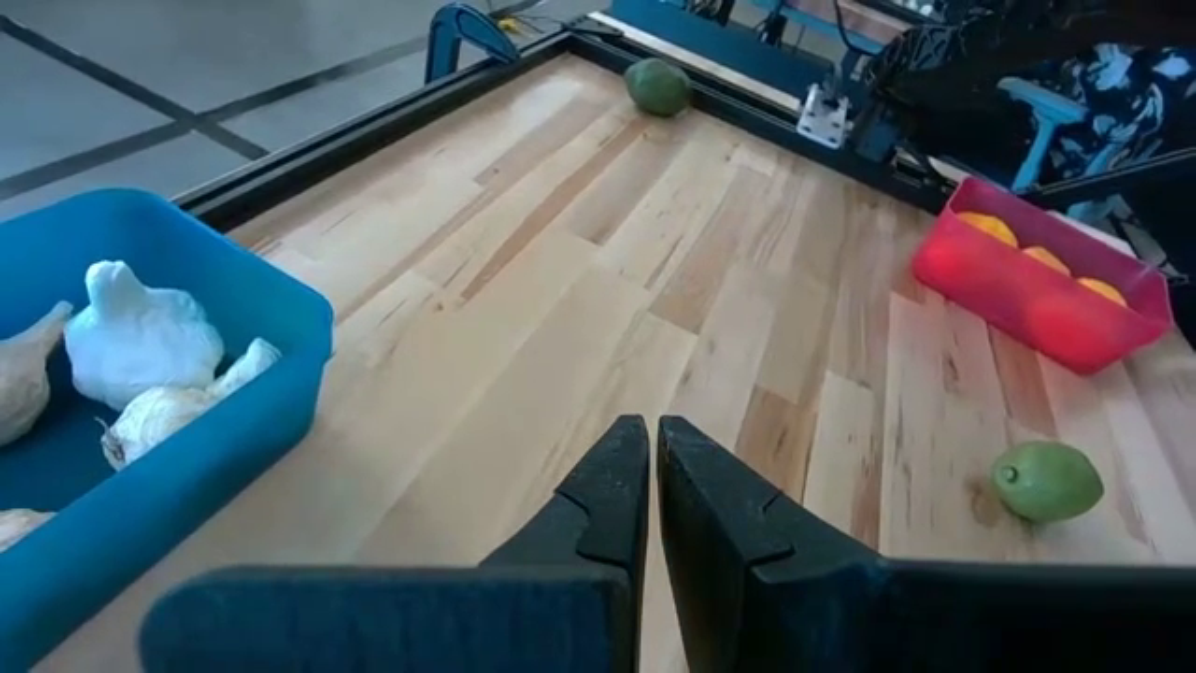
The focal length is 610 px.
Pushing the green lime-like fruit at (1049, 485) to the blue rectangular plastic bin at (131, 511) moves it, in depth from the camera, closer
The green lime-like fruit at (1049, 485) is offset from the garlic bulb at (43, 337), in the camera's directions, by 479 millimetres right, 84 millimetres down and 101 millimetres forward.
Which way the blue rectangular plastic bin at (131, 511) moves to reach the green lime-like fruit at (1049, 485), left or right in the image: right.
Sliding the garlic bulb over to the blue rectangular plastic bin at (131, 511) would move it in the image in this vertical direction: down.
